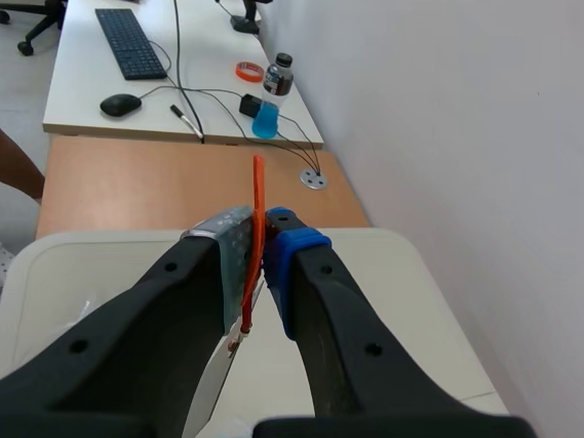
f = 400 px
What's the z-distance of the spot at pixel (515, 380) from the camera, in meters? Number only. 0.630
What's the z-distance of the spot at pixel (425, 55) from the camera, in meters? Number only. 0.785
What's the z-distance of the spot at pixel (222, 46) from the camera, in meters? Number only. 1.325
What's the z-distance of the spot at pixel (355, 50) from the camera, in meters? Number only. 1.005
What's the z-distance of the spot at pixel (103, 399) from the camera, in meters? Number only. 0.062
